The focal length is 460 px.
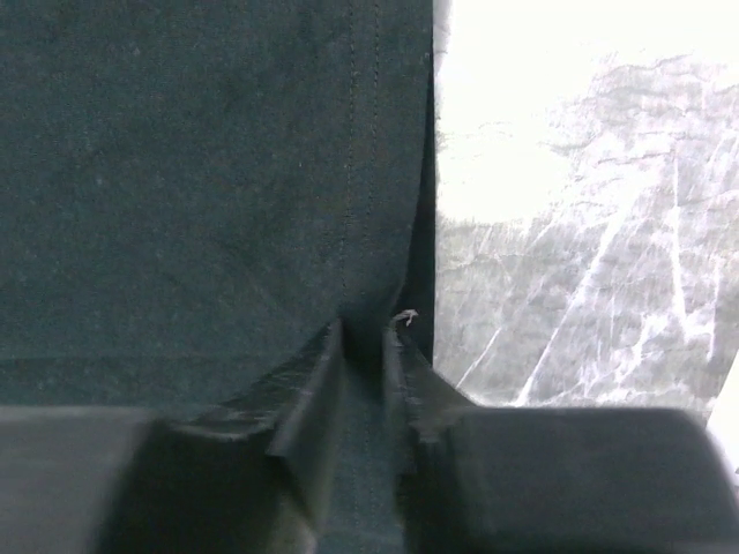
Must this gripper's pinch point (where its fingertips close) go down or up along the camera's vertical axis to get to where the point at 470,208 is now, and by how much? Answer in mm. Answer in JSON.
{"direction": "up", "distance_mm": 39}

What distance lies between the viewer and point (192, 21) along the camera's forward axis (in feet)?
0.42

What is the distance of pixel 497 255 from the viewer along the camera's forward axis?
145 millimetres

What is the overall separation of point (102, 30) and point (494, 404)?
0.564 ft

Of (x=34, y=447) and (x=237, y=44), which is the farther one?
(x=237, y=44)

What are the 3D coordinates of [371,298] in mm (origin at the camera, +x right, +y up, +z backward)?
(-2, -8, -149)

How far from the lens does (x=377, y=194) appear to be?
14.0 centimetres

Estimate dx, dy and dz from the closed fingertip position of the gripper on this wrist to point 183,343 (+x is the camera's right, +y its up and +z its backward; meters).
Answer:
(-0.064, -0.006, -0.010)

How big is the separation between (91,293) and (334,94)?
108mm

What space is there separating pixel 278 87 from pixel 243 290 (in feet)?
0.22

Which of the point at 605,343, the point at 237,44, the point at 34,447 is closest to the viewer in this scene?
the point at 34,447

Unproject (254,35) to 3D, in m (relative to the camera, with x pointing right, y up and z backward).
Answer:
(-0.036, 0.069, -0.129)

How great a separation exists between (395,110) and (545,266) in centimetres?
6.7

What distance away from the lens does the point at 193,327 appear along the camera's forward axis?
158 mm

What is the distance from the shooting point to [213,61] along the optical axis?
133 mm

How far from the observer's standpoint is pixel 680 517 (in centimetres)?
2.9

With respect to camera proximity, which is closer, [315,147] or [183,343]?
[315,147]

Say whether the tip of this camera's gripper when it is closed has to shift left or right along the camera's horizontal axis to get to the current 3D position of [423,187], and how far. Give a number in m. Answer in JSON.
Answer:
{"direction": "right", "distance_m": 0.019}

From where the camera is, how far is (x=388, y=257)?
145 millimetres

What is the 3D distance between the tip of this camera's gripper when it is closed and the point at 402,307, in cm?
1.5

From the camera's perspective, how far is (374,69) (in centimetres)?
13.0

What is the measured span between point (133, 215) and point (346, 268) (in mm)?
72

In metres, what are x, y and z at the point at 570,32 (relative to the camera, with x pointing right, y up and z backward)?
(0.054, 0.067, -0.125)

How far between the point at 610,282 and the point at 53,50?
185mm

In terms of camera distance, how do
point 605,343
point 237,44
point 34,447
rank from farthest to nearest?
point 605,343
point 237,44
point 34,447

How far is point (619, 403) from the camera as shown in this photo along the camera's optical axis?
6.20 inches

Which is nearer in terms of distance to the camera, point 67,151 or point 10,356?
point 67,151
